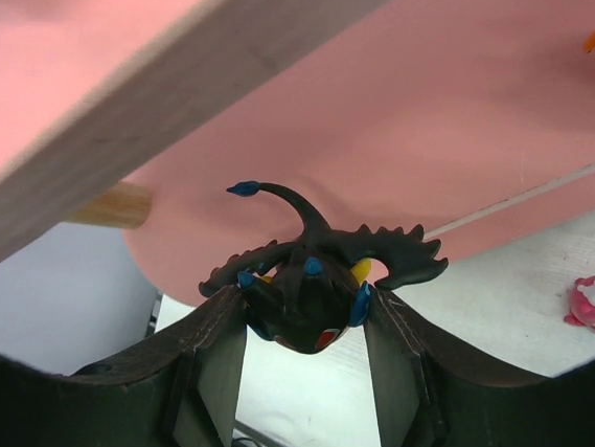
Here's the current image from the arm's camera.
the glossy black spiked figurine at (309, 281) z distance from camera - 5.3 inches
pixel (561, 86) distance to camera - 6.3 inches
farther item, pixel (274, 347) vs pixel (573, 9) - Pixel (274, 347)
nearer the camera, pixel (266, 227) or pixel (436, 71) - Pixel (436, 71)
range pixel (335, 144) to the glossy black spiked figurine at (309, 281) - 3.7 inches
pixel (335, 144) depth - 8.1 inches
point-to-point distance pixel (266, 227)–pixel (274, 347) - 9.8 inches
